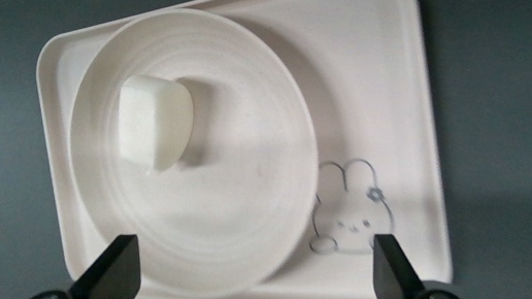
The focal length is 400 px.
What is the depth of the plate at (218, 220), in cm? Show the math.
Real size ≈ 20.3 cm
Edges: (94, 59), (297, 243)
Size in pixels = √((297 - 94)² + (243 - 59)²) = 274 px
Distance from the camera = focal length × real size / size in pixels = 400 × 20.3 / 274 = 29.6 cm
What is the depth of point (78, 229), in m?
0.346
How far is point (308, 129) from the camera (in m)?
0.264
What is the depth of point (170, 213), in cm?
30.7
